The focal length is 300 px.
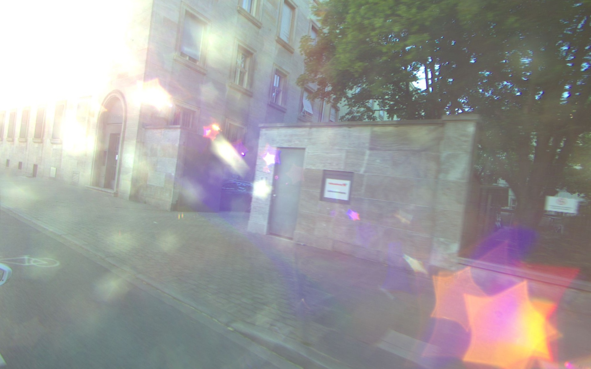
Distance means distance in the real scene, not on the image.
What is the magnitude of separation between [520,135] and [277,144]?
224 inches

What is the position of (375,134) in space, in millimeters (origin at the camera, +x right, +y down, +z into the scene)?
(1834, -1310, 7074)

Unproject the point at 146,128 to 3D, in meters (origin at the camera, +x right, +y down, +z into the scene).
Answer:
(-6.32, -2.62, 12.76)

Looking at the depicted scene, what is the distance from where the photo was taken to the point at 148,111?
13.0m

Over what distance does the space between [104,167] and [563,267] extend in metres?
17.1

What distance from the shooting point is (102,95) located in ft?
48.5

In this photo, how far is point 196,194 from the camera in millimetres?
12209

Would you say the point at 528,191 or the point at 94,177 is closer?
the point at 528,191

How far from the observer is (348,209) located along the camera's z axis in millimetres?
7366

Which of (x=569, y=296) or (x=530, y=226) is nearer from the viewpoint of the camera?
(x=569, y=296)

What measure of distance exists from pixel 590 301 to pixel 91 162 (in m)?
18.3

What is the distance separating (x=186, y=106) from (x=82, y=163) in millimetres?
6381

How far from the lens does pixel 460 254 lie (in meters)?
5.72

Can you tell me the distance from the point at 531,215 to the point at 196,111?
13630 mm

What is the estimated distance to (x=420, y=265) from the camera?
20.7 feet

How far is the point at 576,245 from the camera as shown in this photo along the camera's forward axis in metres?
5.71

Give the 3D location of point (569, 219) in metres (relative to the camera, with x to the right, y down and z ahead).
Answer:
(5.48, 0.52, 6.11)

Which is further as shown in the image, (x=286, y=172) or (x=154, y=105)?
(x=154, y=105)

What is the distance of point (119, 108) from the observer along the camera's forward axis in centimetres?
1419

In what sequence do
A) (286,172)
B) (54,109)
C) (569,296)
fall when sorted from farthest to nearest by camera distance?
(54,109), (286,172), (569,296)

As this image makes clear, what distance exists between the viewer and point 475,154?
597 cm

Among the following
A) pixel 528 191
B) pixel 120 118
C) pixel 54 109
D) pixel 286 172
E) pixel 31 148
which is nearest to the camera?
pixel 528 191

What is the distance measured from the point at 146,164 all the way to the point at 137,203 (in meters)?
1.60
